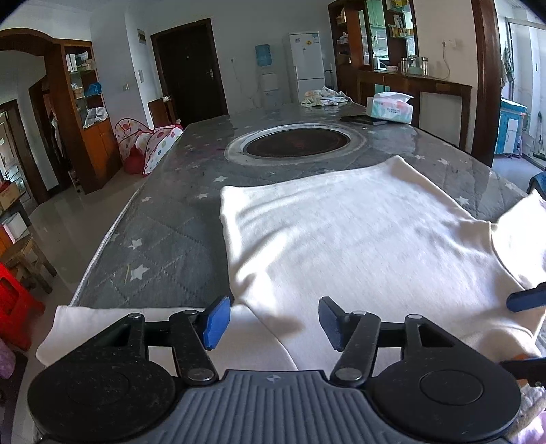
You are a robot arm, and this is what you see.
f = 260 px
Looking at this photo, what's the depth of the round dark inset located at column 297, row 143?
52 cm
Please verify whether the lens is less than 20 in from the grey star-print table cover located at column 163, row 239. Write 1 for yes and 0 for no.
1
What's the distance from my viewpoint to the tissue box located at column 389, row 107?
56 cm
